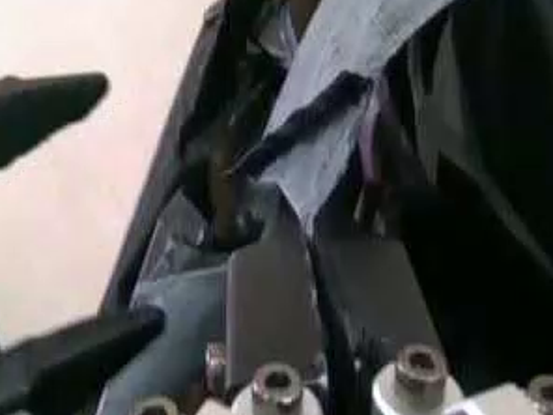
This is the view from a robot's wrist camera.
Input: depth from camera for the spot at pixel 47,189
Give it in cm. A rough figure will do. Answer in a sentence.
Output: The depth of the spot at pixel 47,189 is 59cm.
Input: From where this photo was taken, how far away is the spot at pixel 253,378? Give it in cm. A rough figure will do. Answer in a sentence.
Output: Measured from the camera, the spot at pixel 253,378 is 9cm away.
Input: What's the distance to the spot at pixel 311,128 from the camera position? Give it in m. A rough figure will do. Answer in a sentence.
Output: Along the camera's viewing axis, the spot at pixel 311,128 is 0.13m out.
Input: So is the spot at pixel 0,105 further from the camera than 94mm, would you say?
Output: Yes.
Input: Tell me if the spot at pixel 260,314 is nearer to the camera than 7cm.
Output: No.
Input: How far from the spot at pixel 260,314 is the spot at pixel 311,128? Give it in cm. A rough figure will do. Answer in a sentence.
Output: From the spot at pixel 311,128 to the spot at pixel 260,314 it is 4cm.
